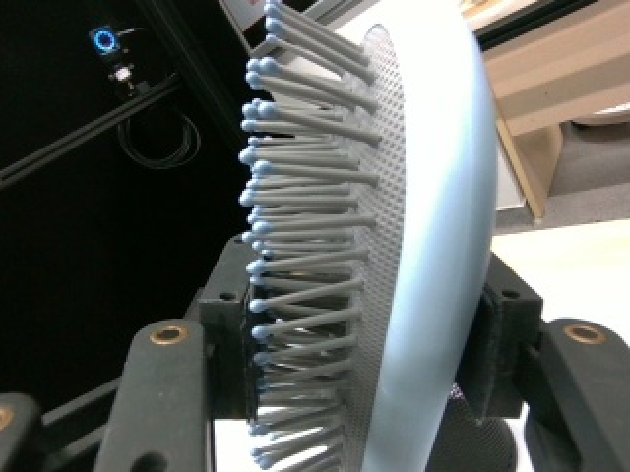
Can you tell how far pixel (351, 191) is from the camera?

It's about 0.09 m away.

When you look at this picture and think about how far things are from the camera, which would you say is nearer, pixel (164, 213) or pixel (48, 307)?

I'd say pixel (48, 307).

Checking: how far is pixel (308, 185) from my camera right now?

Roughly 0.09 m from the viewpoint.

What's farther from the viewpoint: pixel (170, 351) or pixel (58, 189)?

Pixel (58, 189), by depth.

depth from camera for pixel (188, 150)

Its depth is about 1.52 m.

